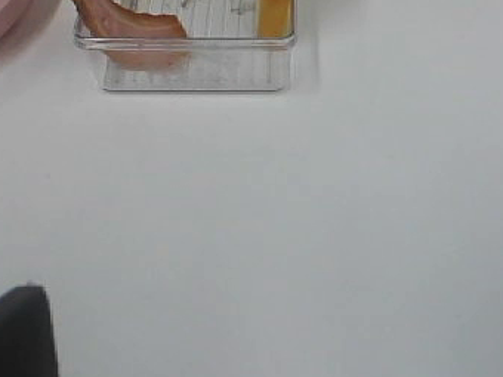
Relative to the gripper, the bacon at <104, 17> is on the left.
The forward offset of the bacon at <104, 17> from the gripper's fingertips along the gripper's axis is 34.9 cm.
